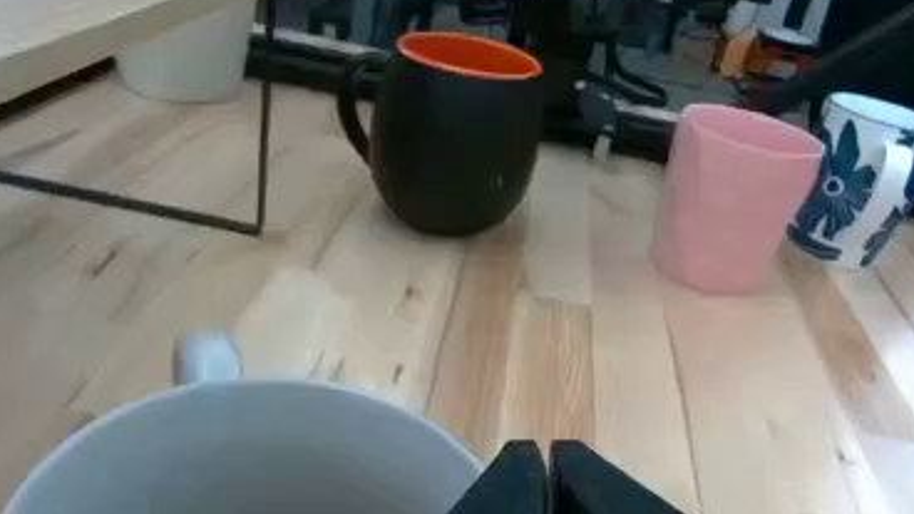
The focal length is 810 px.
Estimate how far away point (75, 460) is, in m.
0.18
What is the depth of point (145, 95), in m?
0.68
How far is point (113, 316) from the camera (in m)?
0.40
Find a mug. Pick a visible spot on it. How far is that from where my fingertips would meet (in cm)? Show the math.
Where the fingertips would meet: at (546, 478), depth ≈ 11.0 cm
Mug: at (450, 145), depth ≈ 48.9 cm
Ahead = object depth − fingertip depth = 48.9 − 11.0 = 37.9 cm
Right of the fingertips ≈ -2.3 cm
Down from the fingertips ≈ -13.6 cm
Straight-line distance = √(ahead² + right² + down²) = √(37.9² + (-2.3)² + (-13.6)²) = 40.3 cm
